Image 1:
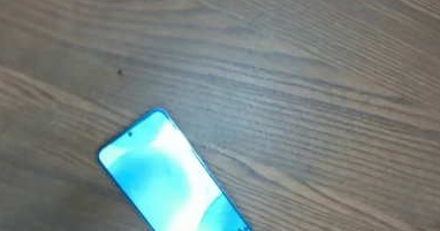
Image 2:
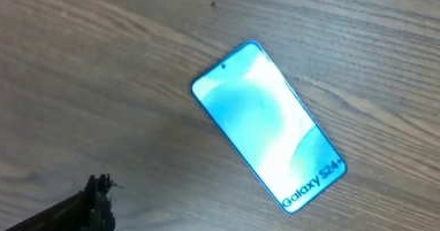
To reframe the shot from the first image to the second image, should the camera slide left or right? left
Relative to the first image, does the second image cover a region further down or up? down
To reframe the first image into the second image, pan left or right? left
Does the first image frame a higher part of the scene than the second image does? yes
